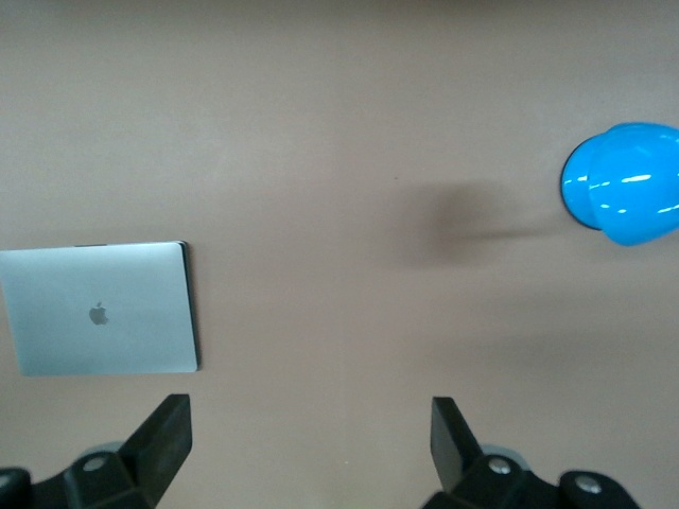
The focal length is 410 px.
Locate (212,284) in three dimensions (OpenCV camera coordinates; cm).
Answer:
(-20.4, 4.5, 64.7)

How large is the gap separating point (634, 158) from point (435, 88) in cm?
30.6

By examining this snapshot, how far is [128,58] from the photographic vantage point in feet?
1.994

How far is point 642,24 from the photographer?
1.857ft

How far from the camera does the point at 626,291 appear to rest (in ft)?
2.016

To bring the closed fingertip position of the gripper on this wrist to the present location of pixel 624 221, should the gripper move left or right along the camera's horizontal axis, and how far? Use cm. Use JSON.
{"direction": "right", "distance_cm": 26.8}

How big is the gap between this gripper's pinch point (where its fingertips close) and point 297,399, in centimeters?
53.4

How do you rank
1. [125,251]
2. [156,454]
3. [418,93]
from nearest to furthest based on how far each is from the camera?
[156,454], [418,93], [125,251]

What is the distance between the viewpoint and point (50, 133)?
62.8 centimetres

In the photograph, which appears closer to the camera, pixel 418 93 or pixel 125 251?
pixel 418 93

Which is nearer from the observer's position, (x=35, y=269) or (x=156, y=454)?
(x=156, y=454)

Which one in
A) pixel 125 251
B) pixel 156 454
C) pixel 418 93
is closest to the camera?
pixel 156 454

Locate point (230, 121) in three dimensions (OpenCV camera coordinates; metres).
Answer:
(-0.167, -0.202, 0.612)

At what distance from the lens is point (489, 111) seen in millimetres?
591

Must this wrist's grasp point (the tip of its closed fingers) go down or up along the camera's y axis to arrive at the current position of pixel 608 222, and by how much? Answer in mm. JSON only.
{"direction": "up", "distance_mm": 91}

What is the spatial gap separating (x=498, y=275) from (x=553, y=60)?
316mm

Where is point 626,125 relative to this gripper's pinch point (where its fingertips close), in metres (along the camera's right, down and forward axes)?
(0.276, -0.182, 0.216)

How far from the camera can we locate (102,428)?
0.690 metres

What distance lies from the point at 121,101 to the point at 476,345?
25.98 inches

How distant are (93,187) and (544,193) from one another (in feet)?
2.255

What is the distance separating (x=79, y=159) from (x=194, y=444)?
1.631 ft

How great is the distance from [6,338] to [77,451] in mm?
224

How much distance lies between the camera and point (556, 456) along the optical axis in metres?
0.654

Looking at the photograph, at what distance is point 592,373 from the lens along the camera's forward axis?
634mm

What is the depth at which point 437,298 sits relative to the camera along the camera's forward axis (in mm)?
631

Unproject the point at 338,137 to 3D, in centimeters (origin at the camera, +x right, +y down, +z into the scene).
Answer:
(-0.5, -17.6, 60.7)

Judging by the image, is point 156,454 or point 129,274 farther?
point 129,274
